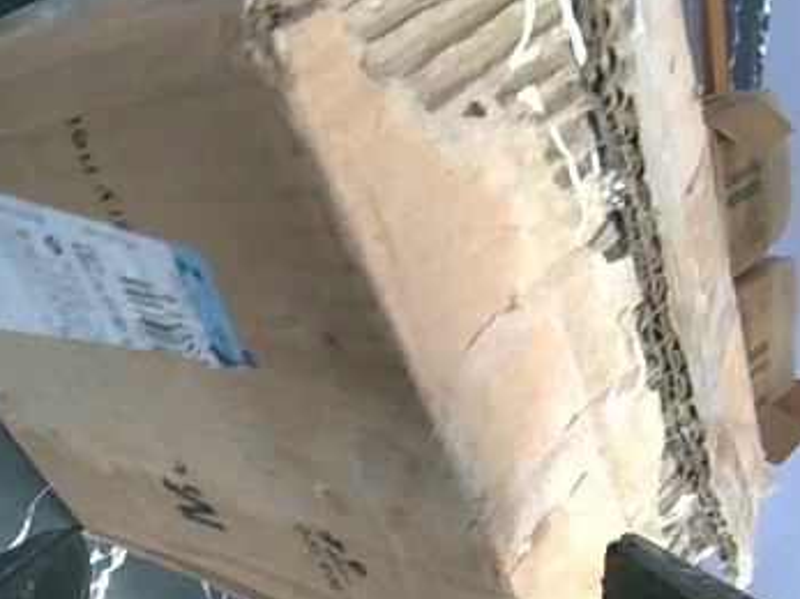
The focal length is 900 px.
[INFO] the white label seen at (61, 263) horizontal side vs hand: left
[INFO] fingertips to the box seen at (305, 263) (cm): 5
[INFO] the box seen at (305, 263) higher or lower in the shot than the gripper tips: higher
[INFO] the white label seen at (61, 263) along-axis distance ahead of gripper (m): 0.07
